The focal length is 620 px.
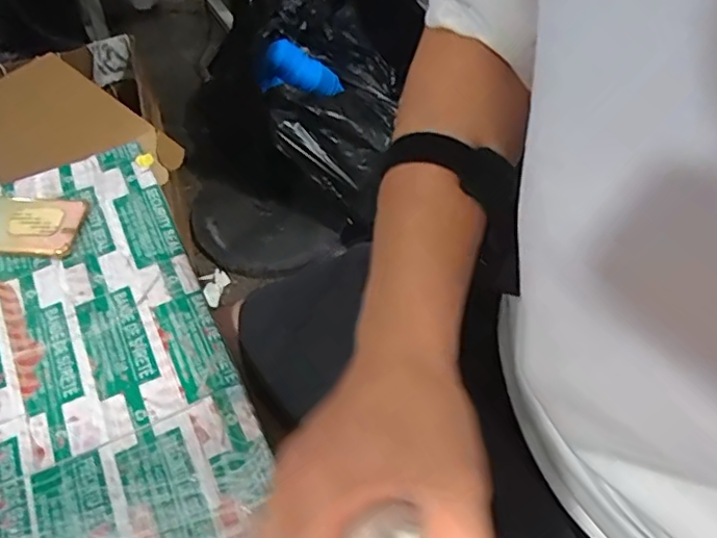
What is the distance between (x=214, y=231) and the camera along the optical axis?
1.479 metres

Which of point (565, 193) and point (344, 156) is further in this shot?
point (344, 156)

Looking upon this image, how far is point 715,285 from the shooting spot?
248 millimetres

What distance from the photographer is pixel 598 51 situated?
26.8cm

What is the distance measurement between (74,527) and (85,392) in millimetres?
110

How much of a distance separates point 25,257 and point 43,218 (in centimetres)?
4.6

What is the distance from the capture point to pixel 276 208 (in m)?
1.495

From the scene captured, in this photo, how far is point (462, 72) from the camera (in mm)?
374

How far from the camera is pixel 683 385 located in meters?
0.273

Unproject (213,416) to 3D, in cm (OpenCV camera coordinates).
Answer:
(-11.9, 12.1, 49.6)

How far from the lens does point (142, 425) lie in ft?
1.599

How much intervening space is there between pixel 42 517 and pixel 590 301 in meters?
0.406

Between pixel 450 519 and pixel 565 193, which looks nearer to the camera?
pixel 450 519

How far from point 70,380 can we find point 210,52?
1658mm

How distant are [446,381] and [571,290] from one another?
0.071 metres

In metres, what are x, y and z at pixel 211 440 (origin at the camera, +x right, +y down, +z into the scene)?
(-0.118, 0.137, 0.483)

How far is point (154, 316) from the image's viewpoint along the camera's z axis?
0.550m

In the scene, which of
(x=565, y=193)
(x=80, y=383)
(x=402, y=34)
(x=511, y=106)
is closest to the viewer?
(x=565, y=193)

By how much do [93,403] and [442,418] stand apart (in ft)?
1.094

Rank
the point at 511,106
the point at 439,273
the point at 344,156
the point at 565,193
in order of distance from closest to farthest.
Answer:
the point at 565,193 < the point at 439,273 < the point at 511,106 < the point at 344,156

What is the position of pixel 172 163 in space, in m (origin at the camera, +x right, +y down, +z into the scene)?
(-0.312, -0.175, 0.990)

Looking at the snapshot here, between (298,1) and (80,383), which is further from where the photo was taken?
(298,1)

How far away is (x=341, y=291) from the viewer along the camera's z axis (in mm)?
590
